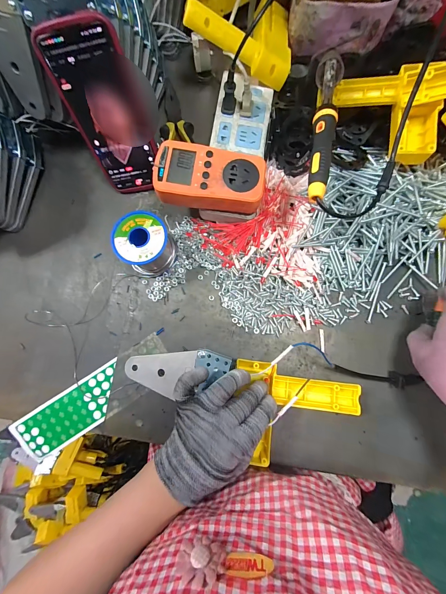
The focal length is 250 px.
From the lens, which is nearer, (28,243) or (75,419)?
(75,419)

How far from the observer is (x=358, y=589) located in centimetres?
17.4

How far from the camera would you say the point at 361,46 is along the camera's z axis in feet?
1.163

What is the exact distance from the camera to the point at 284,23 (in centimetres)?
35.2

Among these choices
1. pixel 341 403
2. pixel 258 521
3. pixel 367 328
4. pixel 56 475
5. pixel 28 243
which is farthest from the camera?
pixel 56 475

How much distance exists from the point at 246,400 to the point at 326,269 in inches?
7.90

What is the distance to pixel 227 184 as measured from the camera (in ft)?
0.958

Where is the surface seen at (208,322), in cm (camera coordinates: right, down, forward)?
(-2.0, 3.5, 33.9)

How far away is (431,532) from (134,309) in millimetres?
1465

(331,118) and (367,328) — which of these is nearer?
(331,118)

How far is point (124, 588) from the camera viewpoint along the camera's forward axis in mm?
192

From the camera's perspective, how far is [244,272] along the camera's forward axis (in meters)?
0.343

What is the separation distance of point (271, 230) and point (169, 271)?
0.150 meters

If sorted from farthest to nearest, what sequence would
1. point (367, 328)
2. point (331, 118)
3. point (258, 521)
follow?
point (367, 328), point (331, 118), point (258, 521)

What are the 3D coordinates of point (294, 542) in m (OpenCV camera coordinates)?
(0.060, 0.206, 0.211)

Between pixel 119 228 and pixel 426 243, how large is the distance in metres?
0.391

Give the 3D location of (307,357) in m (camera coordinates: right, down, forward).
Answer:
(0.110, 0.080, 0.330)

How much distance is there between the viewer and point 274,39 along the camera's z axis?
33.7cm

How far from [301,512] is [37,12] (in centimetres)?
52.6

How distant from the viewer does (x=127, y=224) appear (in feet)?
0.983

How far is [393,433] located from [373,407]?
37 millimetres

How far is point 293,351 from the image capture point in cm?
33.2

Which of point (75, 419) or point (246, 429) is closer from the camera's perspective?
point (246, 429)
